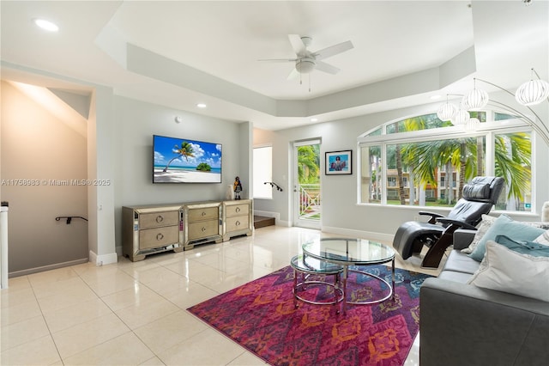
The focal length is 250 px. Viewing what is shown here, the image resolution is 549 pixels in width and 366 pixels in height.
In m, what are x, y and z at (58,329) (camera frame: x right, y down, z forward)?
(-1.66, 1.13, 1.96)

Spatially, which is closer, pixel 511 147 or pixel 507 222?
pixel 507 222

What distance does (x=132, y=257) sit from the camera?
3.58 meters

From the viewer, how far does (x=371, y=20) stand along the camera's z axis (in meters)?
2.62

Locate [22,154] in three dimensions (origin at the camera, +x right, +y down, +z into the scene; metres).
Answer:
(-3.63, -0.41, 3.66)

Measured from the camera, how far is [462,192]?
12.4 feet

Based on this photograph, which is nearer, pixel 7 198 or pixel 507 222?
pixel 507 222

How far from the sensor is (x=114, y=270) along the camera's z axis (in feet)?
10.7

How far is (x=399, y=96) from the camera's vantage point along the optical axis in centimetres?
402

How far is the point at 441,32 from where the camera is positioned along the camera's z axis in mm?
2793

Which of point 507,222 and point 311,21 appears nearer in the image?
point 507,222

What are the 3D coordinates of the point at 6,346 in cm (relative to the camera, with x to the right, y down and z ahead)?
(-185, 113, 176)

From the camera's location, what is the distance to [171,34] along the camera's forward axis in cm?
287

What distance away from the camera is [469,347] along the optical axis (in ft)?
3.78

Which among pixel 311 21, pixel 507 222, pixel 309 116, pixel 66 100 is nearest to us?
pixel 507 222

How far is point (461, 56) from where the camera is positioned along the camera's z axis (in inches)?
128

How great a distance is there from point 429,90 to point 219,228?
407 centimetres

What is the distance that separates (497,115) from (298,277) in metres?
3.85

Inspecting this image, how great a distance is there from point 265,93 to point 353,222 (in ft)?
10.2

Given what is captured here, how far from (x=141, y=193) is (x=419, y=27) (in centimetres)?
445

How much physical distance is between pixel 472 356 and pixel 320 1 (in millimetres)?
2773

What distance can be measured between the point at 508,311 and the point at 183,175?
446 cm

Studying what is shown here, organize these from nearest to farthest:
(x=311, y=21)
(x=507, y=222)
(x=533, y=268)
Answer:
(x=533, y=268), (x=507, y=222), (x=311, y=21)
